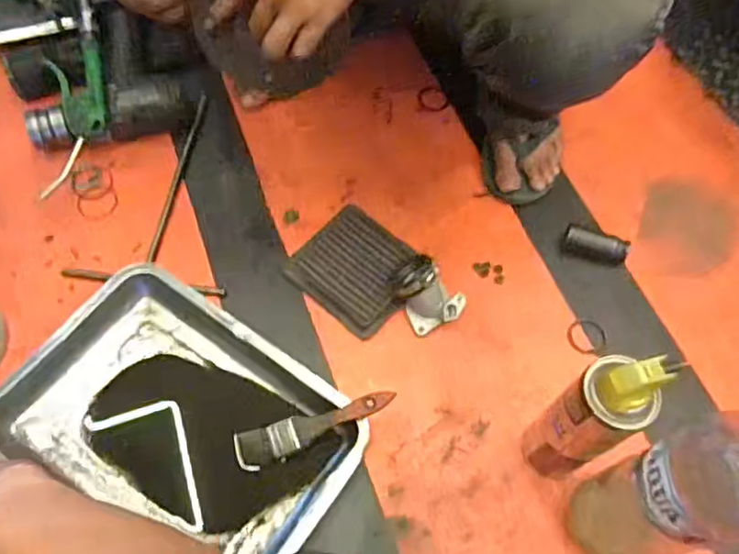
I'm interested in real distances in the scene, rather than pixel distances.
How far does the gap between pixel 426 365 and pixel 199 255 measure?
1.031 ft

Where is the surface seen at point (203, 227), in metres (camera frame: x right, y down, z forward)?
(-0.216, -0.065, 0.801)

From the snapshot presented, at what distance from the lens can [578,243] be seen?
0.776 m

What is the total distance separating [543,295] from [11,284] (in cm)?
64.6

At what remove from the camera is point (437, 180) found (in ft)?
2.792

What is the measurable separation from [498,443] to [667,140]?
20.41 inches

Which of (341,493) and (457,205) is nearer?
(341,493)

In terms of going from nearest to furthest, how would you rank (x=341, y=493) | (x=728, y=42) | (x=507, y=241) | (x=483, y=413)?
(x=341, y=493), (x=483, y=413), (x=507, y=241), (x=728, y=42)

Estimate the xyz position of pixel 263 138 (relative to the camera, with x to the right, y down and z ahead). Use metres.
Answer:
(-0.150, -0.195, 0.871)

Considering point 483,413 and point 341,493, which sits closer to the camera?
point 341,493

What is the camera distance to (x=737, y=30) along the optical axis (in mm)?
964

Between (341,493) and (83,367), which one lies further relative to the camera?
(83,367)

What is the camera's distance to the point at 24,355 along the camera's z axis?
0.710 m

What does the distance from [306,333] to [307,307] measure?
0.107 feet

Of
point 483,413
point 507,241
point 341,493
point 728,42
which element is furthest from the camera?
point 728,42

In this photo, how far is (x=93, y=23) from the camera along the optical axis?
0.817 meters

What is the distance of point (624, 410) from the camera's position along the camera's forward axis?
0.493 m

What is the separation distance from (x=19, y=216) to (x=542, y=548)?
2.399 feet

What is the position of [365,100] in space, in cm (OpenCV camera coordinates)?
(-0.6, -26.9, 93.8)

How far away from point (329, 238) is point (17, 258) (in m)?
0.383

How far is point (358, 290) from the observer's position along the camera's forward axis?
751mm

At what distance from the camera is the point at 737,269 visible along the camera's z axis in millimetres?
809

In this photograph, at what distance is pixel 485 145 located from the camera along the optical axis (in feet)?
2.797
